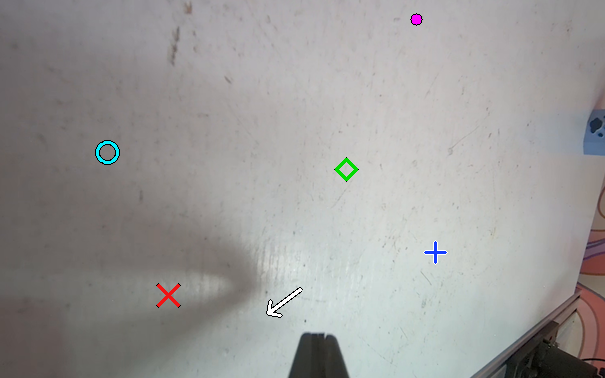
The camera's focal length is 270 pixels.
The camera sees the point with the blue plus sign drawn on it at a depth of 18.3 centimetres.
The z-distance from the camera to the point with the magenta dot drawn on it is 13.5 centimetres.
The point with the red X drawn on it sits 9.2 centimetres from the camera.
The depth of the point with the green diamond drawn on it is 12.6 centimetres.
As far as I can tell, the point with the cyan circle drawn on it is 7.7 centimetres from the camera.
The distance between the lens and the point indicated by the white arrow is 11.5 centimetres.
